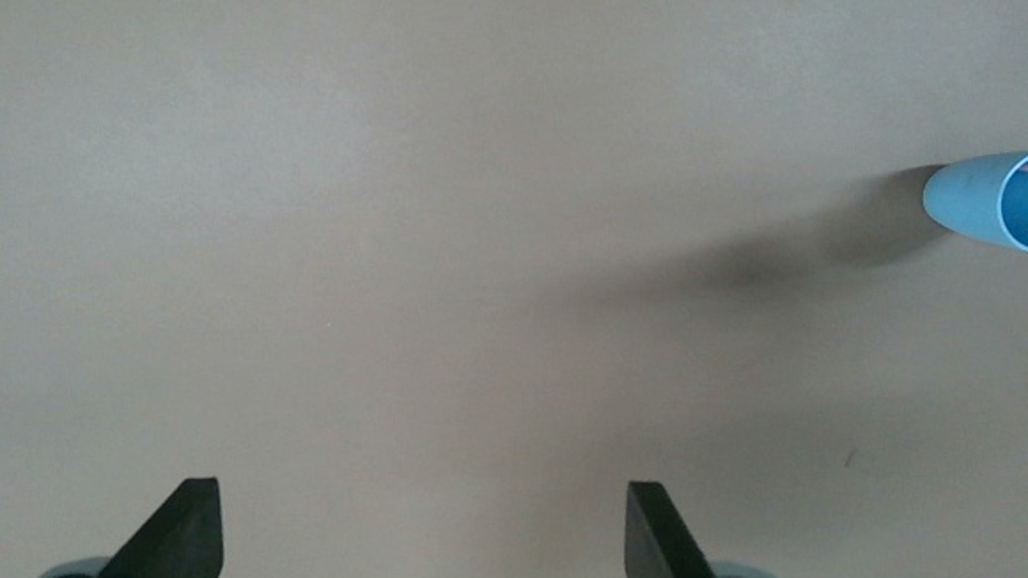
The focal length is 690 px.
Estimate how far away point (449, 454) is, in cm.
63.8
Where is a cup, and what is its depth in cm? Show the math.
Pixel: (979, 201)
Opposite edges: (974, 158), (974, 238)
Apparent size = 238 - 158 = 80 px
Actual size: about 6.5 cm
Distance = focal length * actual size / apparent size = 690 * 6.5 / 80 = 56.1 cm
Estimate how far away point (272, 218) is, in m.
0.605
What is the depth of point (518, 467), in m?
0.639
